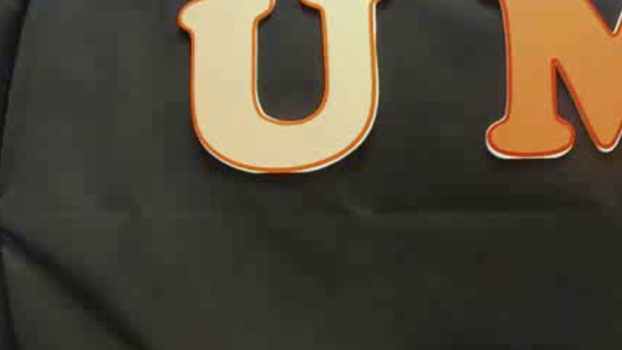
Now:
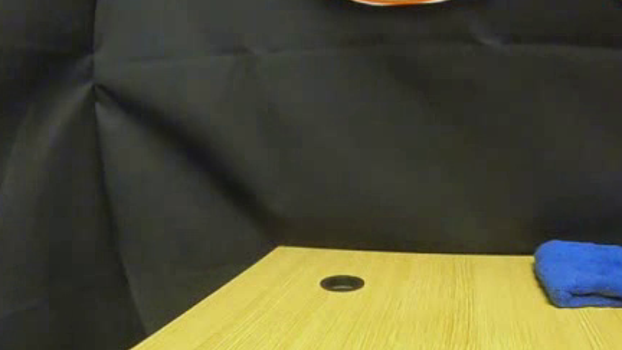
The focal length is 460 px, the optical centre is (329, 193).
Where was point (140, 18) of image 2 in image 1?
[41, 165]
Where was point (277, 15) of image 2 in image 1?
[161, 173]
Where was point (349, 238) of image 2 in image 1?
out of view
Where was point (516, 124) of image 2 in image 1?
[385, 285]
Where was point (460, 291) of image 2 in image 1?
out of view
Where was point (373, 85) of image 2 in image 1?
[248, 246]
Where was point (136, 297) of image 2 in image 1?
out of view
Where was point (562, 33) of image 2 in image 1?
[433, 195]
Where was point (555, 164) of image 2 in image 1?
[426, 322]
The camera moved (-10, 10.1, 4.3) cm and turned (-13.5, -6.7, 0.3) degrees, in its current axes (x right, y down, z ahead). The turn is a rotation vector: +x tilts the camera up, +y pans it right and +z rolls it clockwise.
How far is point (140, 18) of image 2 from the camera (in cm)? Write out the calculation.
Match in image 1: (41, 165)
Lens distortion: too large to triangulate
Depth by eye ~ 61.3 cm
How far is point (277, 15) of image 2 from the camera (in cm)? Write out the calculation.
Match in image 1: (161, 173)
Lens distortion: too large to triangulate
Depth by eye ~ 61.0 cm
